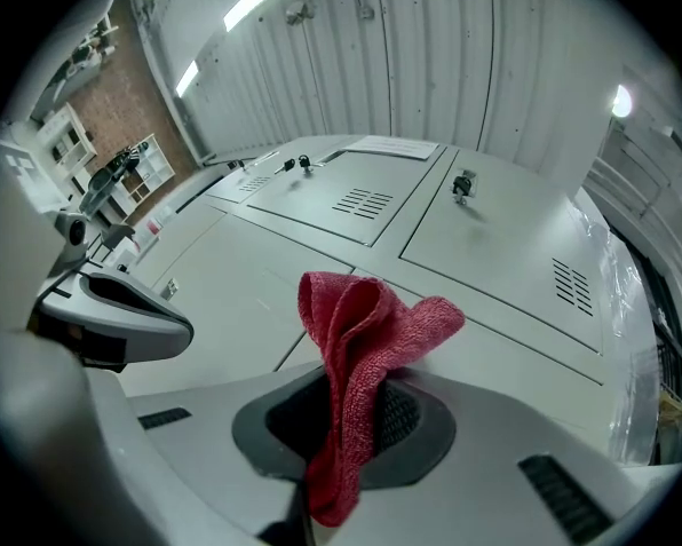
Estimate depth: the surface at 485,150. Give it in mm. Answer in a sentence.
Along the camera's viewing axis, the surface at 485,150 is 891 millimeters out.
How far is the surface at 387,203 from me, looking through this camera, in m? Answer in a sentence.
The surface at 387,203 is at a depth of 0.221 meters.
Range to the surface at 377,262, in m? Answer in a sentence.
The depth of the surface at 377,262 is 0.165 meters.
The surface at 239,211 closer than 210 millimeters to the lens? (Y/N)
N.
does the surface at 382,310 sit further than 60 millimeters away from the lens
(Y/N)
Y.
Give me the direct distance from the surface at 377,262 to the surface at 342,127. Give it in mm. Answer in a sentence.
Measured point to point, the surface at 377,262 and the surface at 342,127 are 1991 millimeters apart.
